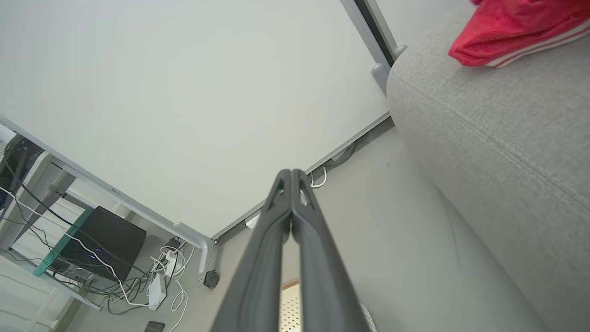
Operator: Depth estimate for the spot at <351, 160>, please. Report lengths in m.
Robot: Approximately 0.842m
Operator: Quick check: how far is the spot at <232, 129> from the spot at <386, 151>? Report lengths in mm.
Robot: Approximately 516mm
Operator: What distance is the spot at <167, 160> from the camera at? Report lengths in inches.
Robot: Approximately 30.3in
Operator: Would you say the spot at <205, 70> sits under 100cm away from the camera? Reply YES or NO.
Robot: YES
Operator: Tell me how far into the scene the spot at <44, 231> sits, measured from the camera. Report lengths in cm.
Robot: Approximately 117.3cm
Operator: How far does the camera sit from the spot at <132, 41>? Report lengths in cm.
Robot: Approximately 56.5cm
